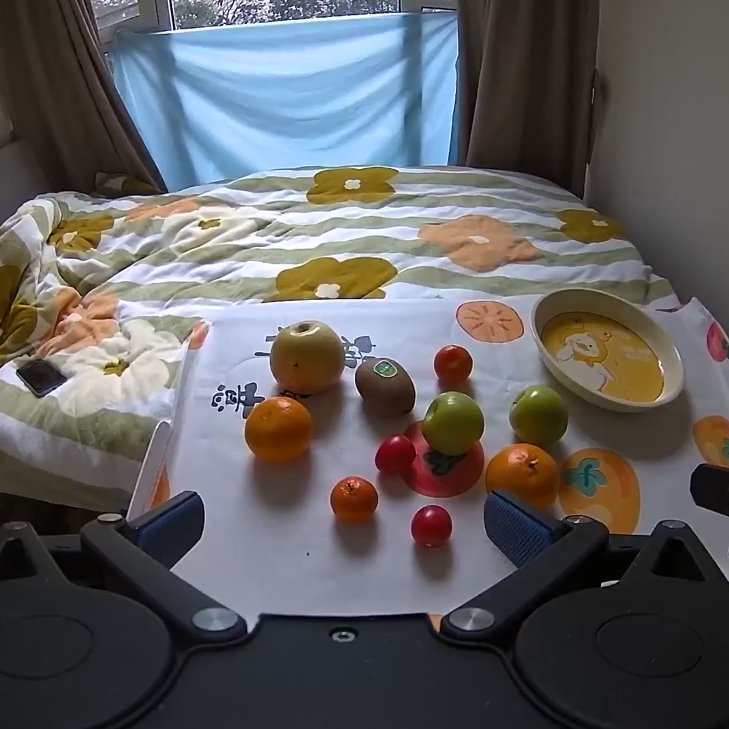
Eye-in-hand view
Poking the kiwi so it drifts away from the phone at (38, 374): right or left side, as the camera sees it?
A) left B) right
A
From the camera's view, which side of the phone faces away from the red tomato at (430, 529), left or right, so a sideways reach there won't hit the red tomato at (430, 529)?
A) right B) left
B
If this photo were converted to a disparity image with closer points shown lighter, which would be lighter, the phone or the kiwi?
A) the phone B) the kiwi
B
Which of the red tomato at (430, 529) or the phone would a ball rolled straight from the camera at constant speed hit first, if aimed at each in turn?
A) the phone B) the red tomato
B
